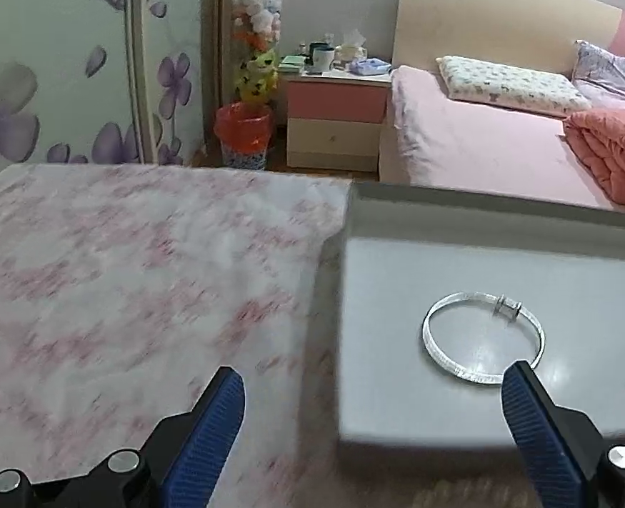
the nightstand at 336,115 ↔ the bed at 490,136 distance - 763 mm
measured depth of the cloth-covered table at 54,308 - 249 mm
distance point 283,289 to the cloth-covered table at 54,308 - 152 mm
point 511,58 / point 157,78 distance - 1639 mm
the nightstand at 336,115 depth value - 1901 mm
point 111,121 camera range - 1272 mm
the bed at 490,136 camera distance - 1358 mm
